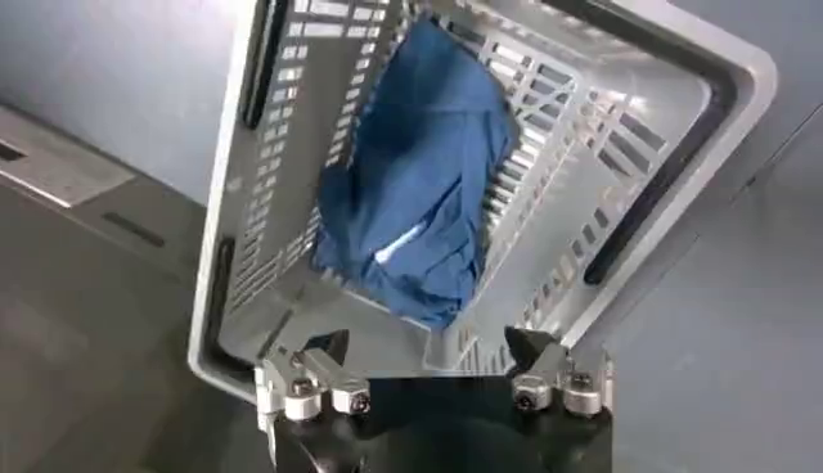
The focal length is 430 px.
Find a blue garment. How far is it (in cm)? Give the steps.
Position in the image: (435, 135)
Edges: (364, 289), (491, 79)
Size in the image = sqrt((491 - 364)^2 + (289 - 79)^2) = 245 px
True size ≈ 27.3 cm
Depth = focal length * true size / size in the image = 430 * 27.3 / 245 = 47.9 cm
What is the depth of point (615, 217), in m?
0.295
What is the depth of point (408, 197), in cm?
44.8
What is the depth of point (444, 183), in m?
0.445
